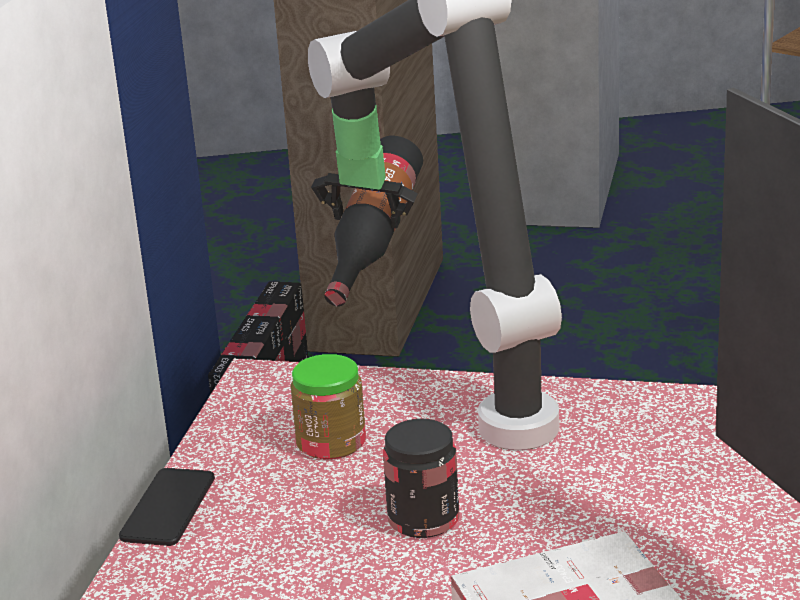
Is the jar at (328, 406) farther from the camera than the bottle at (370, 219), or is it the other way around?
the bottle
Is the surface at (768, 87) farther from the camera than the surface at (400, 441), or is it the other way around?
the surface at (768, 87)
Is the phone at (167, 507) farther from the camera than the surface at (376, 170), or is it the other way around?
the surface at (376, 170)
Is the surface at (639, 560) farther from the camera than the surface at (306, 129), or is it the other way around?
the surface at (306, 129)
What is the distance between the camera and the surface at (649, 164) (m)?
4.61 meters
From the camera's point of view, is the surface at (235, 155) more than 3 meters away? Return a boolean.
true
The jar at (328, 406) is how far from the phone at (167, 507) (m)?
0.22 meters
